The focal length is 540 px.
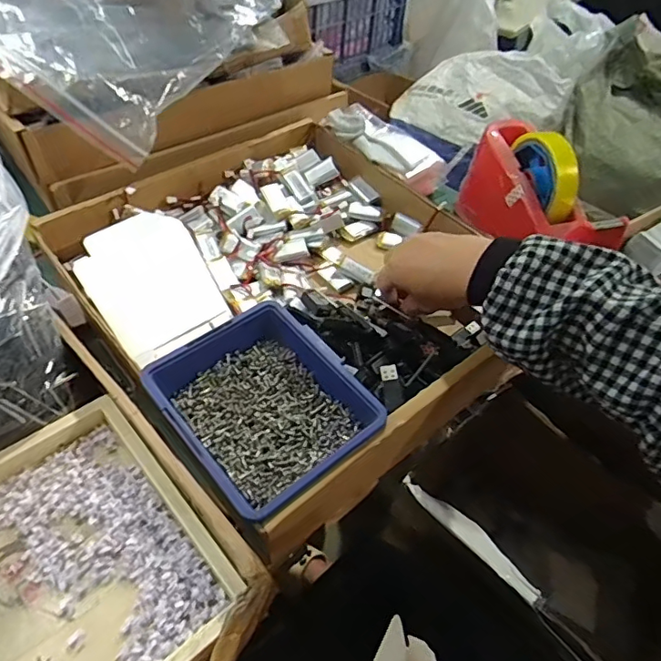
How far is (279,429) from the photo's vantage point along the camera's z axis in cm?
40.2

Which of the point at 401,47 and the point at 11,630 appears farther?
the point at 401,47

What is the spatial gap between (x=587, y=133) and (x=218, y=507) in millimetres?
1326

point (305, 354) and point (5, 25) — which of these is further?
point (5, 25)

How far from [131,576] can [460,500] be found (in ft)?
2.696

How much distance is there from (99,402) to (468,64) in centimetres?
126.5

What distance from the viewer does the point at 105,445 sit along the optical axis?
406 mm

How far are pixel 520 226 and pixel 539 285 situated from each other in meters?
0.185

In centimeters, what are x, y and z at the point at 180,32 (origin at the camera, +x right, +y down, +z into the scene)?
(-14.7, -29.3, 53.2)

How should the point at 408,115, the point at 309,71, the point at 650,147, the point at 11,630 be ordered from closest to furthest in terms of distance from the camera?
the point at 11,630 → the point at 309,71 → the point at 650,147 → the point at 408,115

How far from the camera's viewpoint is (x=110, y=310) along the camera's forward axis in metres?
0.467

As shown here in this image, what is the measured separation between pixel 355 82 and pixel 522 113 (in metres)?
0.701

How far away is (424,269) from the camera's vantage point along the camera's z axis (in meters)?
0.428

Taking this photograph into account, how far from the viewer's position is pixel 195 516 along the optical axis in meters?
0.353

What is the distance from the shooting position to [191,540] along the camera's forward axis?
353 mm

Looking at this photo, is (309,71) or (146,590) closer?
(146,590)

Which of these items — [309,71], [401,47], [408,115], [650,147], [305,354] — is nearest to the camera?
[305,354]

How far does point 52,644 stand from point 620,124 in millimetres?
1431

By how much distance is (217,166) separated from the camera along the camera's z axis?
604 millimetres

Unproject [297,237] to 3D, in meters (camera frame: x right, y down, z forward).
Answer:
(-0.034, -0.097, 0.560)

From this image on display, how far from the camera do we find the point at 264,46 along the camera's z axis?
585mm

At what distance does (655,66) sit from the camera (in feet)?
4.283

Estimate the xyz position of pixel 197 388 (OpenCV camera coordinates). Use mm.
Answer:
(-100, 44, 407)
